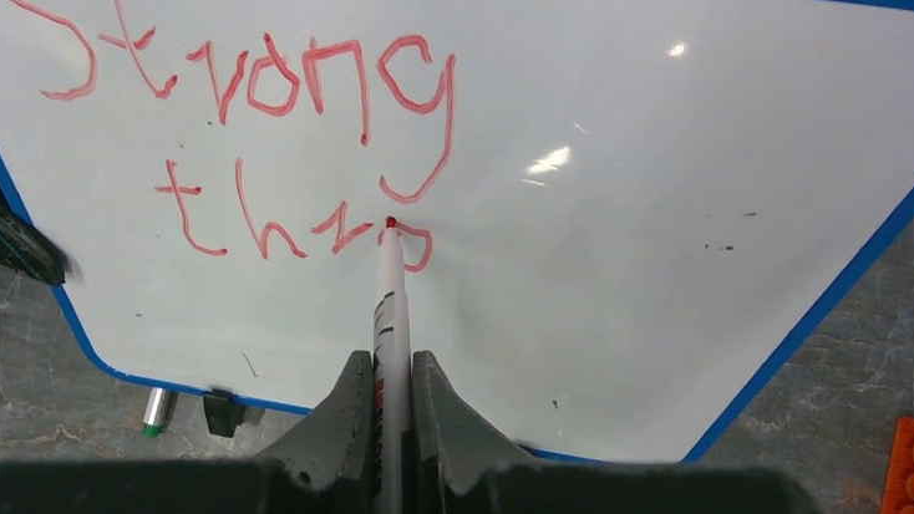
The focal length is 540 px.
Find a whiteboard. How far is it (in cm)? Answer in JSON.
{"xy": [644, 162], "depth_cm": 15.7}
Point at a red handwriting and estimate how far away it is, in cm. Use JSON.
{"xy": [76, 92], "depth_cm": 17.3}
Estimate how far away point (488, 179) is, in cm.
17.0
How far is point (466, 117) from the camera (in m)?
0.158
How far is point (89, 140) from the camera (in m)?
0.185
